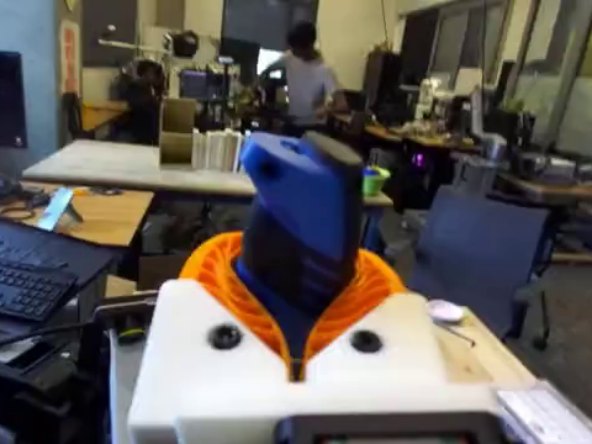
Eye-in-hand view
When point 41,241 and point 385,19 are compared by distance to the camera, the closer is point 41,241.
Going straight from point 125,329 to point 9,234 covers 34.1 inches.
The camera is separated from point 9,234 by 39.6 inches.
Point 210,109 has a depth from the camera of 173.0 inches.
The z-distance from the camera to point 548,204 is 161.8 inches.
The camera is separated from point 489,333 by 38.4 inches.
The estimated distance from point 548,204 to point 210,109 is 128.2 inches.
